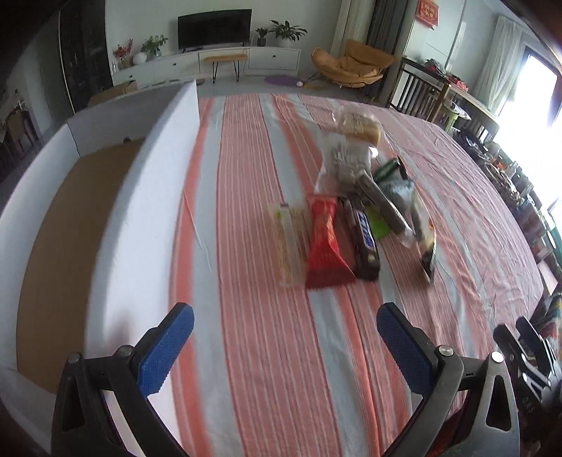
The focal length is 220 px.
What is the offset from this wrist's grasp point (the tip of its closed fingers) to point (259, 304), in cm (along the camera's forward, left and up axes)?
(6.3, 2.3, -2.5)

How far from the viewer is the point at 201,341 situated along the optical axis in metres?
0.167

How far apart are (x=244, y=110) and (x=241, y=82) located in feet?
6.992

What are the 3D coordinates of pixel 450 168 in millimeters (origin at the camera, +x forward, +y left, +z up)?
(409, -427, 186)

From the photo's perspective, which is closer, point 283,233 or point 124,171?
point 283,233

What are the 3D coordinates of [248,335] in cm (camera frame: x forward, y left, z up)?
(17.7, 3.1, -8.4)

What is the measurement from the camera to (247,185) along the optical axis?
0.274m

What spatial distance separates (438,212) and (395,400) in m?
0.301

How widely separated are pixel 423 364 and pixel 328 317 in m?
0.138

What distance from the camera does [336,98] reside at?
175.4 cm

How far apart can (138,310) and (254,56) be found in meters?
2.814

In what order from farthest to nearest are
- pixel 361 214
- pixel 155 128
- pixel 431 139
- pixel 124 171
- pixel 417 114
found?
pixel 417 114 → pixel 431 139 → pixel 124 171 → pixel 361 214 → pixel 155 128

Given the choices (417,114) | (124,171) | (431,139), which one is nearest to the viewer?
(124,171)

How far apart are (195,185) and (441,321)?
14.21 inches

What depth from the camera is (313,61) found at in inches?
58.11

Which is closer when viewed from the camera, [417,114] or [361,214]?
[361,214]

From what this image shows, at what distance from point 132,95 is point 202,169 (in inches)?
8.53

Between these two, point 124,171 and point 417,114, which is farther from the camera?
point 417,114

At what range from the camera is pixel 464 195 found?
0.351m

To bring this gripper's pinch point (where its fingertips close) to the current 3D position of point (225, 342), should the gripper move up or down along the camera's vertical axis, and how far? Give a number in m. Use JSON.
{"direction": "down", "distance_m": 0.055}

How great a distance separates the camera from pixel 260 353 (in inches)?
6.65

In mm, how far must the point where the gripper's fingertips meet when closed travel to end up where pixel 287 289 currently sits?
76

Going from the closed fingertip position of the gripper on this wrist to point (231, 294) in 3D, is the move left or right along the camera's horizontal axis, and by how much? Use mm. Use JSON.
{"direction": "left", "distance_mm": 49}

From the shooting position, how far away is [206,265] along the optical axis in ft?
0.682

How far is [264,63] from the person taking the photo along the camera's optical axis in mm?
1931

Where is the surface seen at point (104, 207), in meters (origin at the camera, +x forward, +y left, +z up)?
(0.225, 0.255, 0.047)

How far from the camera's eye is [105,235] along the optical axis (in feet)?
0.334
